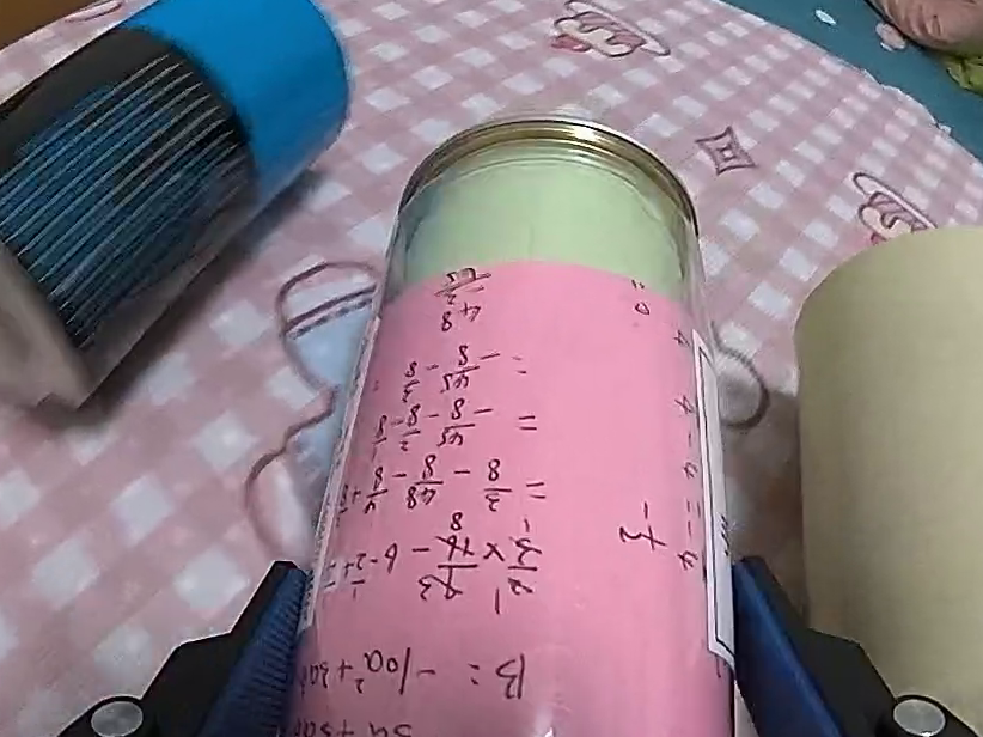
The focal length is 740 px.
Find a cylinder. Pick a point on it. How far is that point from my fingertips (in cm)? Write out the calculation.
Where the fingertips would meet: pixel (518, 574), depth ≈ 13.1 cm
Cylinder: pixel (512, 700), depth ≈ 7.6 cm
Forward = object depth − fingertip depth = 7.6 − 13.1 = -5.5 cm
Right of the fingertips ≈ -0.1 cm
Down from the fingertips ≈ 0.0 cm
Total distance = √(forward² + right² + down²) = √((-5.5)² + (-0.1)² + 0.0²) = 5.5 cm
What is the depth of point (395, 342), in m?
0.115
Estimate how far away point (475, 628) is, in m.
0.081
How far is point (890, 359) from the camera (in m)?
0.131
